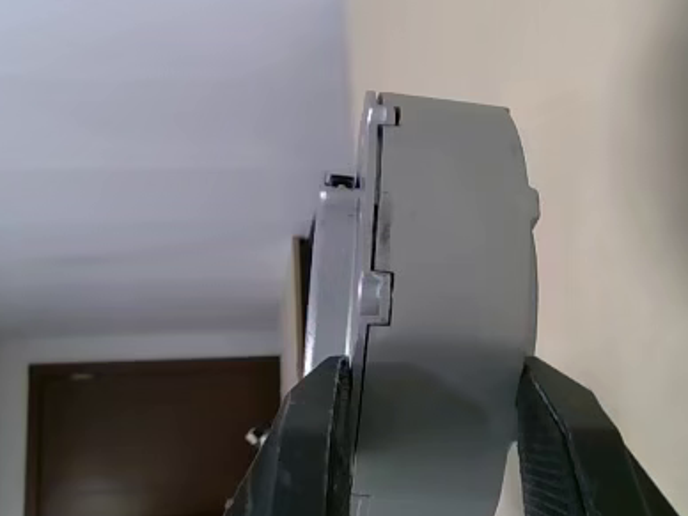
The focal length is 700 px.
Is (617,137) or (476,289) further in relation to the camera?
(617,137)

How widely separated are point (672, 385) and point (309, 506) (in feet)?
0.539

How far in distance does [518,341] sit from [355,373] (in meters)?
0.022

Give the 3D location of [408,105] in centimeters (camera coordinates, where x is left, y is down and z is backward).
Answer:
(-1.0, -2.4, -11.0)

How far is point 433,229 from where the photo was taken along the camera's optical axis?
98 mm

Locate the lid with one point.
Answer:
(336, 316)

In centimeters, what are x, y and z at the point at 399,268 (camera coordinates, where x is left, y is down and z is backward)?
(-0.8, 0.1, -9.5)

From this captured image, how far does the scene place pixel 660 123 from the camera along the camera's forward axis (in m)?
0.206

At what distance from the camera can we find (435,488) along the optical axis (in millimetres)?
100

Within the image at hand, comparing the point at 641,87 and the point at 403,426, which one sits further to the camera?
the point at 641,87

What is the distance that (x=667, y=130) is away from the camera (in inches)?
8.01

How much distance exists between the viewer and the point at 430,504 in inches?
3.99

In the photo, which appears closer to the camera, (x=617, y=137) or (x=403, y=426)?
(x=403, y=426)

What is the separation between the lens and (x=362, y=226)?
0.316 feet

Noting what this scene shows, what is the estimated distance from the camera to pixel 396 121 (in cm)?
10.9

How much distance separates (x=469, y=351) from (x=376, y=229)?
21mm

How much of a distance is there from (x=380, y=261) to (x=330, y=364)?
1.5 centimetres

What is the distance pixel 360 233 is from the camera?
0.096 meters
